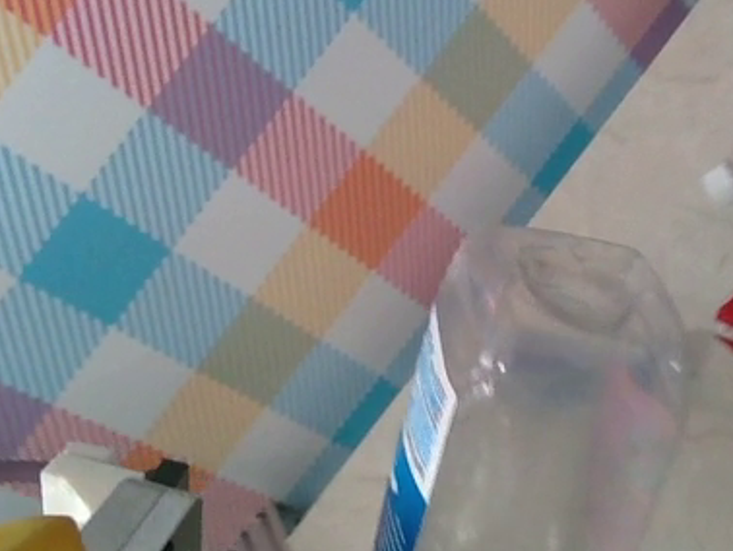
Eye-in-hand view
Depth ordering question: the point at (421, 158) in front of the point at (437, 548) relative to the camera?
[A] Yes [B] No

B

checking depth order, the point at (249, 354) or the point at (185, 534) nearer the camera?
[A] the point at (185, 534) [B] the point at (249, 354)

A

How far off is the point at (569, 45) from the point at (185, 534)?
[A] 67.2 cm [B] 122.2 cm [C] 37.0 cm

A

Find the distance between the point at (569, 45) and the camera.
[A] 36.9 cm [B] 76.0 cm

B

Given 30 cm, is the point at (0, 132) nearer the camera than that?
[A] Yes [B] No

B

Could you check if the point at (245, 115) is closer to the camera than 45 cm?
[A] Yes [B] No

B

Could you work out the distance between the point at (437, 548) and the point at (0, 132)?
[A] 32.4 cm [B] 56.0 cm [C] 18.7 cm

B

